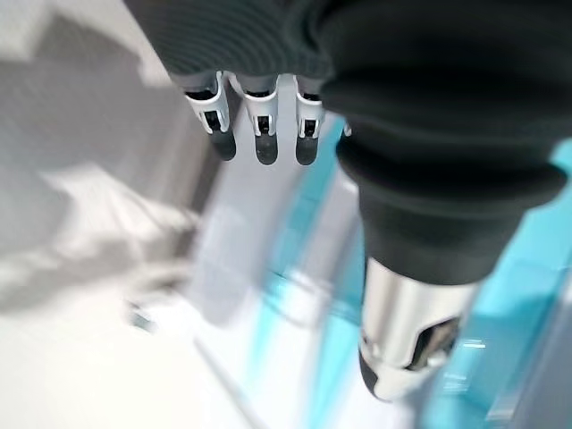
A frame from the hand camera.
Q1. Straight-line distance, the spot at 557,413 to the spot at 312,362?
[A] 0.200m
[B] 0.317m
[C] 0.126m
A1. [A]

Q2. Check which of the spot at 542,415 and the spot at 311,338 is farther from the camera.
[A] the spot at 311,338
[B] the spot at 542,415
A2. [A]

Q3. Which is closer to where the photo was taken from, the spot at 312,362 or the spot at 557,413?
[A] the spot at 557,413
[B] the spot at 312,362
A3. [A]

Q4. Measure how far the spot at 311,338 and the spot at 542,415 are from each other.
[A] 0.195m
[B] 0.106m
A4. [A]

